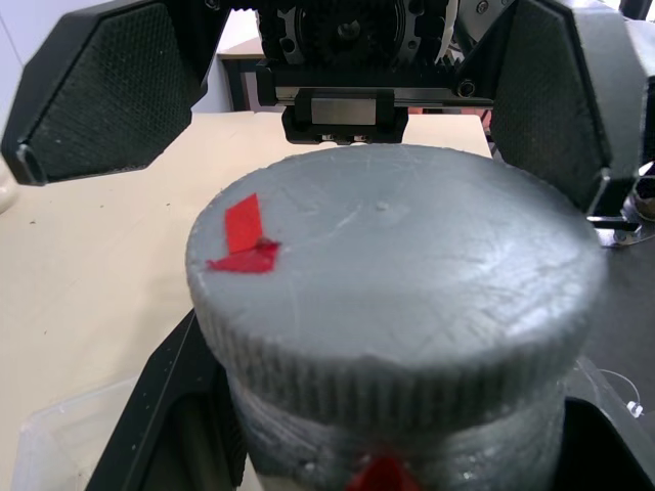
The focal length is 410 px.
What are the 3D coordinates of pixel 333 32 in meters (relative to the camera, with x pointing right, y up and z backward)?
(0.001, 0.060, -0.112)

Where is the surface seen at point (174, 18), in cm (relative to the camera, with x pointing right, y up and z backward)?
(-3.3, 4.8, -8.4)

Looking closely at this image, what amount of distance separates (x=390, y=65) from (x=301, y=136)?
0.114ft

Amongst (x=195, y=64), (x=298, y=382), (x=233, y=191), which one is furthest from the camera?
(x=195, y=64)

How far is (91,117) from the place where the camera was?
65mm

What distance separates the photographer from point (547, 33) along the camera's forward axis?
0.215ft

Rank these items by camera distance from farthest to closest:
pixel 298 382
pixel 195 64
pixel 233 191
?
pixel 195 64 > pixel 233 191 > pixel 298 382

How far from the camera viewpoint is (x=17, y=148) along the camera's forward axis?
5.5 centimetres

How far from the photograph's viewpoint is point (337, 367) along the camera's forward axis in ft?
0.155

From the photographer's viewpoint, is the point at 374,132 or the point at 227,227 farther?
the point at 374,132

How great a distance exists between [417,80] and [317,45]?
1.19 inches

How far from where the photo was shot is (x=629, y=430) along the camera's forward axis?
0.057m

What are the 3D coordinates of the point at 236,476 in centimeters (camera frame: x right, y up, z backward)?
(-1.6, -4.1, -6.9)

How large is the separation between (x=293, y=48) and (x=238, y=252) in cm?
8.5

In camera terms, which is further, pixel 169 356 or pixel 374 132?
pixel 374 132

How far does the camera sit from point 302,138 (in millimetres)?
132

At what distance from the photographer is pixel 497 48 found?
91 millimetres

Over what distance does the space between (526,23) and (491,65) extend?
25mm

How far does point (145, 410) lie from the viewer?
0.059 m

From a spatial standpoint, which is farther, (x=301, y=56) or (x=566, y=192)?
(x=301, y=56)

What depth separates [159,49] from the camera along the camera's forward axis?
8.0 cm
